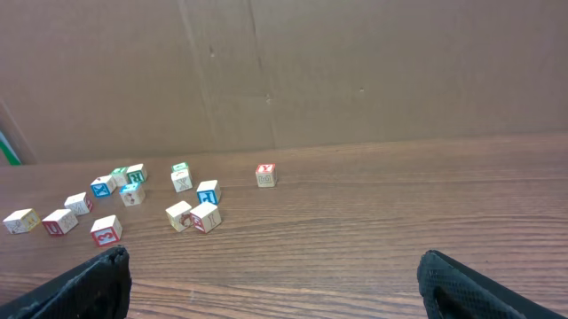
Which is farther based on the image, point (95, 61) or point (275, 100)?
point (95, 61)

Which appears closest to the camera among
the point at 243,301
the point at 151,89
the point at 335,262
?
the point at 243,301

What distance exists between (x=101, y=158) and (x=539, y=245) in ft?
3.099

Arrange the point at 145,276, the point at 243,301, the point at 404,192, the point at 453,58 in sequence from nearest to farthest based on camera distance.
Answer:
the point at 243,301, the point at 145,276, the point at 404,192, the point at 453,58

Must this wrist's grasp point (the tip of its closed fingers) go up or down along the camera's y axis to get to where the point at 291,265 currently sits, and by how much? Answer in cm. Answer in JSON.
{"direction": "down", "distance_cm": 9.1}

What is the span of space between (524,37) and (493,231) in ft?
1.199

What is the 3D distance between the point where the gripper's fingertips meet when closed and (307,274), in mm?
248

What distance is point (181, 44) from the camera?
23.64 inches

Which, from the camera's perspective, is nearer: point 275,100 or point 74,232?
point 74,232

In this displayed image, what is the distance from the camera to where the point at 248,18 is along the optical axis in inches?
21.67

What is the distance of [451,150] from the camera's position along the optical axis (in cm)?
52.8

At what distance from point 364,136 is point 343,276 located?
14.27 inches

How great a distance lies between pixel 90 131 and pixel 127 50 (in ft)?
0.930

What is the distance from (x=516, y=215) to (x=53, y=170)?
98.5cm

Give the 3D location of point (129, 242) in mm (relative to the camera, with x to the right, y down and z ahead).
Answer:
(-227, 125, 426)

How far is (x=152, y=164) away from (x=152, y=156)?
80mm

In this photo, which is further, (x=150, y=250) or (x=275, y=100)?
(x=275, y=100)

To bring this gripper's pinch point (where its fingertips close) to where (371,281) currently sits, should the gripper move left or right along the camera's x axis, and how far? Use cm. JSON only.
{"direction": "right", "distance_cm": 9.5}

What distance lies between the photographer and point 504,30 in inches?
19.08

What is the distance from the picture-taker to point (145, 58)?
63.5 centimetres

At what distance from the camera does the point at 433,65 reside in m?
0.528

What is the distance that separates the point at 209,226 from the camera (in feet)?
1.367

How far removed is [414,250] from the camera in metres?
0.328

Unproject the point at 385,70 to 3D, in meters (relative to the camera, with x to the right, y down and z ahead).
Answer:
(0.198, -0.167, 0.547)

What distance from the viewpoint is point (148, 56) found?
2.067ft

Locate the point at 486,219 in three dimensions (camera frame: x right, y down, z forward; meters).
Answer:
(0.255, 0.076, 0.354)

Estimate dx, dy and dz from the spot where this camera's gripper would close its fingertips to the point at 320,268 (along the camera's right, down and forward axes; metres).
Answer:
(0.045, 0.090, 0.232)
